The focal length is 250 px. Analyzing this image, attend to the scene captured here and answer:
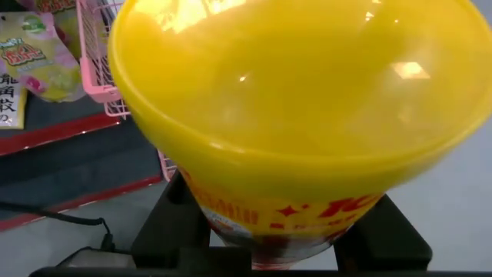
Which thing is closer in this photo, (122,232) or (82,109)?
(82,109)

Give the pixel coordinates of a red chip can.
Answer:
[299,100]

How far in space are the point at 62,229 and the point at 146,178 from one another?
1.219 ft

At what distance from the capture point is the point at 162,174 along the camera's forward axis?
0.974 metres

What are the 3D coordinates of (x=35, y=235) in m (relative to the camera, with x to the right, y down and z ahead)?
(-0.784, 0.361, 0.944)

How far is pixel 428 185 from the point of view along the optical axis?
1113mm

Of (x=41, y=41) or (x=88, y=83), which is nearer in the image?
(x=88, y=83)

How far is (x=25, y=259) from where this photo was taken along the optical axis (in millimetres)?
919

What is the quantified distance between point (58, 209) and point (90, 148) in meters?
0.243

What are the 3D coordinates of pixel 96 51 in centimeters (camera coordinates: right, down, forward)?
(-27.8, -16.4, 47.2)

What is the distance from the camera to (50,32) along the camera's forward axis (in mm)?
486

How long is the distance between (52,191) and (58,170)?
0.077 metres

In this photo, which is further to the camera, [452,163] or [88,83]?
[452,163]

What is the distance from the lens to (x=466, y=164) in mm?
1169

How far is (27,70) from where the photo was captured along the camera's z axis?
53.7 centimetres

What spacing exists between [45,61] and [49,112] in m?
0.138

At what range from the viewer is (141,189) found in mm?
1021

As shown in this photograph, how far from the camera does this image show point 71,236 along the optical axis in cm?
95.2
